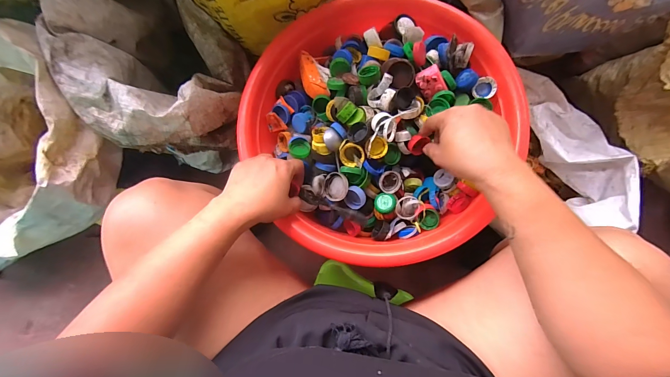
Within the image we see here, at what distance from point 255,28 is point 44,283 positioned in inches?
41.56

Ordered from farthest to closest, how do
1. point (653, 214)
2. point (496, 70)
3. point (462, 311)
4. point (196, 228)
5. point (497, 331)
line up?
point (653, 214)
point (496, 70)
point (462, 311)
point (497, 331)
point (196, 228)

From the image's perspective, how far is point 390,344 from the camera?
0.972ft

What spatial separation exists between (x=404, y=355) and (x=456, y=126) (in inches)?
9.42

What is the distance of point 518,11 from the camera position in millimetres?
490

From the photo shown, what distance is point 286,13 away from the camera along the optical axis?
0.482 m

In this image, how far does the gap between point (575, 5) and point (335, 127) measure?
16.70 inches

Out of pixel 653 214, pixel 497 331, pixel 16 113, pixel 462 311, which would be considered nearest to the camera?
pixel 497 331

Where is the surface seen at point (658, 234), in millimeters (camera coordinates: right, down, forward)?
(757, 108, 688)

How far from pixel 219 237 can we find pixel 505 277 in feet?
1.103

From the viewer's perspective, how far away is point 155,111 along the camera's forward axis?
44.6 cm

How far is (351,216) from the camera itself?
1.348 feet

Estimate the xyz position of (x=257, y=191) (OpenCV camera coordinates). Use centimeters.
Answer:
(-8.8, 0.3, 33.4)

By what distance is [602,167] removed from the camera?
1.772 feet

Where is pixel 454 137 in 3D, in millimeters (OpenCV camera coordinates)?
(126, -54, 310)

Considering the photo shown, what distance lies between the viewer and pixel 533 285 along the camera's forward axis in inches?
10.64

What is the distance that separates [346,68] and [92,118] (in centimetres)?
39.7

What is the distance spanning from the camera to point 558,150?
0.556 meters

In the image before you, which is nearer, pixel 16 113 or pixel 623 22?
pixel 623 22

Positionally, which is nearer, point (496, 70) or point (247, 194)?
point (247, 194)

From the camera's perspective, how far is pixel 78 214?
504 millimetres

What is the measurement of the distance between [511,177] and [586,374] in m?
0.172
